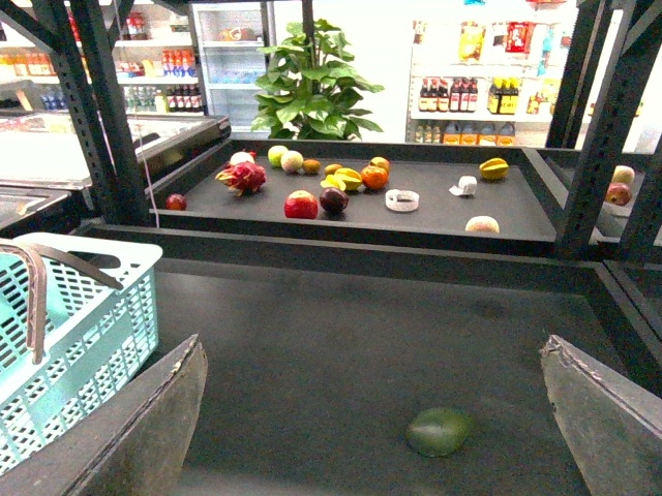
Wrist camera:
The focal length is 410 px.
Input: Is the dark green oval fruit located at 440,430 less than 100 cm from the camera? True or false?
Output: True.
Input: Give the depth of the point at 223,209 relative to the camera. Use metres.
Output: 1.216
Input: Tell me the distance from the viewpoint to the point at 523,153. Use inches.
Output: 56.4
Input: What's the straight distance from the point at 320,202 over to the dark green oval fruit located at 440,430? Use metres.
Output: 0.784
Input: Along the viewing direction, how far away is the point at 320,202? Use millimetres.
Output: 1196
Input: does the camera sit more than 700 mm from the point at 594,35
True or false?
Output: True.
